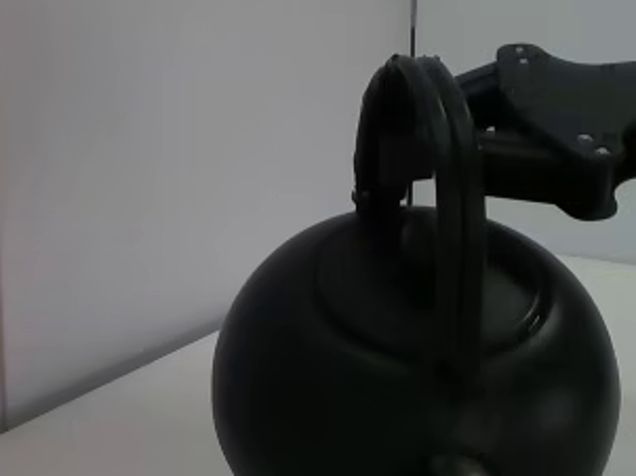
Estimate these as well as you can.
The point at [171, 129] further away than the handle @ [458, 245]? Yes
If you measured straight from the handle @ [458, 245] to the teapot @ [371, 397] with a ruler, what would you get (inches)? 1.9
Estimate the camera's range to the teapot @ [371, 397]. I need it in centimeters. 36.2
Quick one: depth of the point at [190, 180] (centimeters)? 72.6
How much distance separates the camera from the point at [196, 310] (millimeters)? 749
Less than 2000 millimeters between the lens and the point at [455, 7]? Yes
